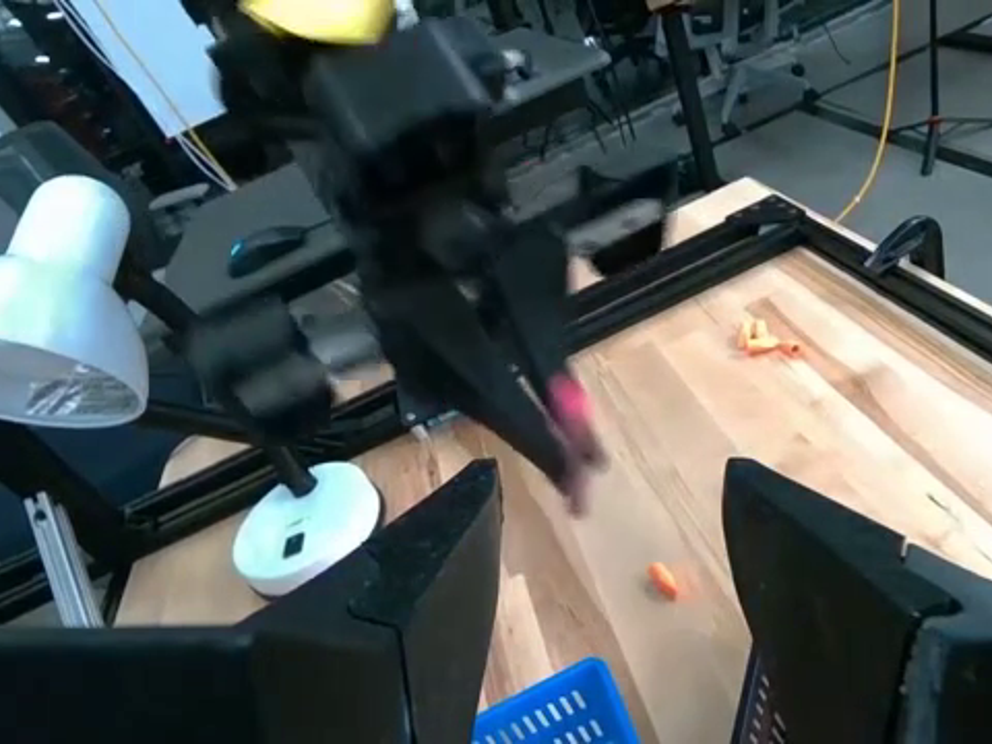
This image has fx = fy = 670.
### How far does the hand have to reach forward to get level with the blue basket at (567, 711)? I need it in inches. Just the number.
6.5

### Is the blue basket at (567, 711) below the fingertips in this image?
yes

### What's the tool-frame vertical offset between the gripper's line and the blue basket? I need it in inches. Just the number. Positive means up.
-9.1

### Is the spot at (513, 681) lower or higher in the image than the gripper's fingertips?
lower

